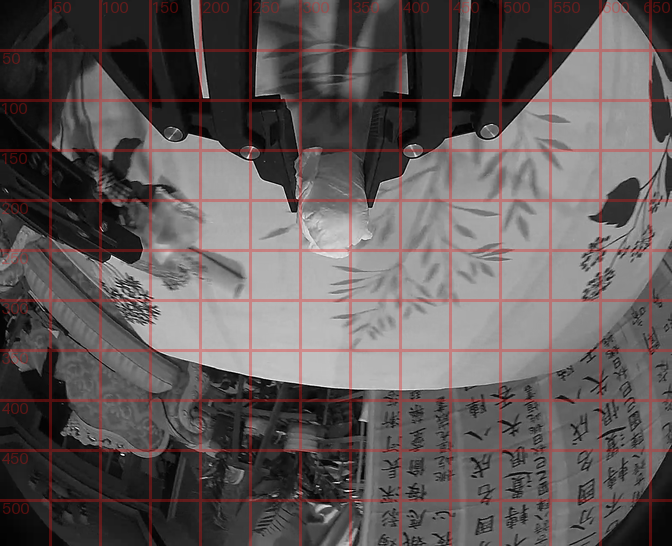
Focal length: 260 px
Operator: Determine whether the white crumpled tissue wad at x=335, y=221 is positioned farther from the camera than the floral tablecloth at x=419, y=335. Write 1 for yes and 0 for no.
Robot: 0
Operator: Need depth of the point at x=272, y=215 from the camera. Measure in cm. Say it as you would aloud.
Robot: Sixteen centimetres.
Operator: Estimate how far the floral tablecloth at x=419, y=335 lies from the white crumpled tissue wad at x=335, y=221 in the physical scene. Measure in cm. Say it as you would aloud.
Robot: Eighteen centimetres.
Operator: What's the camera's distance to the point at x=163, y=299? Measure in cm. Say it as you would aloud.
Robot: Twenty-four centimetres.
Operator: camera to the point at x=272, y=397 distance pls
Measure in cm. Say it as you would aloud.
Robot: One hundred fourteen centimetres.
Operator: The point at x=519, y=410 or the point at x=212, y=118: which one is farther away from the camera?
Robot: The point at x=519, y=410.
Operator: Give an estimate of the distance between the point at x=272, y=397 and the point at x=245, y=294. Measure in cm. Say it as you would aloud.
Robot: One hundred fifteen centimetres.
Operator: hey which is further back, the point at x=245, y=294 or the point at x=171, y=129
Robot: The point at x=245, y=294.
